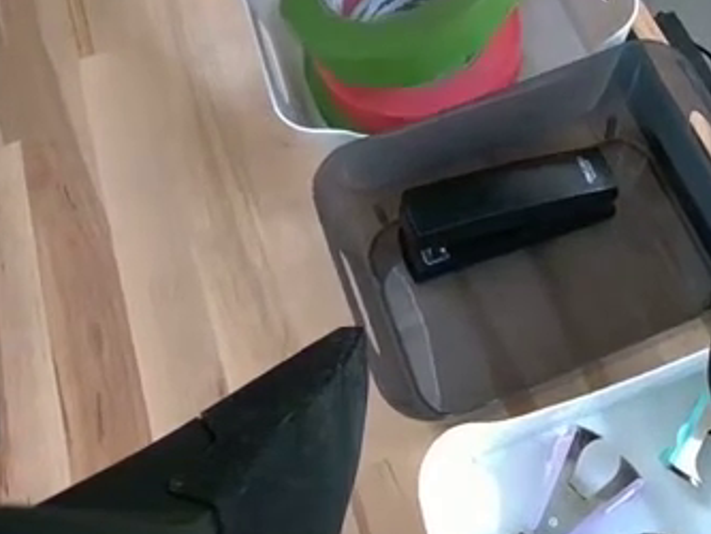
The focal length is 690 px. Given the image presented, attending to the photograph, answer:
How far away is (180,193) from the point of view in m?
0.45

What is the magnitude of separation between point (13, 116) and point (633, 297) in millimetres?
410

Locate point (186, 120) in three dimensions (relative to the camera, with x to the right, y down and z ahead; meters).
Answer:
(-0.105, -0.094, 0.464)

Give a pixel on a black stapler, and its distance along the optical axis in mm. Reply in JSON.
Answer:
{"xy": [504, 214], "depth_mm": 347}

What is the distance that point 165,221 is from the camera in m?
0.44

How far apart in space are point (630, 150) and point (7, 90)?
40.9 centimetres

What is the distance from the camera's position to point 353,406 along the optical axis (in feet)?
0.32

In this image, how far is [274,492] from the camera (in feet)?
0.24

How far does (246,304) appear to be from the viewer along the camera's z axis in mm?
410

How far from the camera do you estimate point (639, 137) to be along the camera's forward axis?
38.2 cm

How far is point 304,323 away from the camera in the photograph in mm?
398

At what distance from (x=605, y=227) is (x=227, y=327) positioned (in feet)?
0.72

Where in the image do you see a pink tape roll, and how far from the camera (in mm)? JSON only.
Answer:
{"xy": [443, 97], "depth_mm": 358}

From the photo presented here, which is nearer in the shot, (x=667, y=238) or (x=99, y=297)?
(x=667, y=238)

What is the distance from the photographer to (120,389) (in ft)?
1.34

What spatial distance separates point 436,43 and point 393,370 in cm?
15.8

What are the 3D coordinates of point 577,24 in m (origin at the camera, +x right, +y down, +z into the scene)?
(0.139, -0.153, 0.411)

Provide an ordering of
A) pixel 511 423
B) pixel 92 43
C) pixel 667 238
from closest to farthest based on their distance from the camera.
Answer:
pixel 511 423 → pixel 667 238 → pixel 92 43

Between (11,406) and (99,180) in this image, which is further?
(99,180)
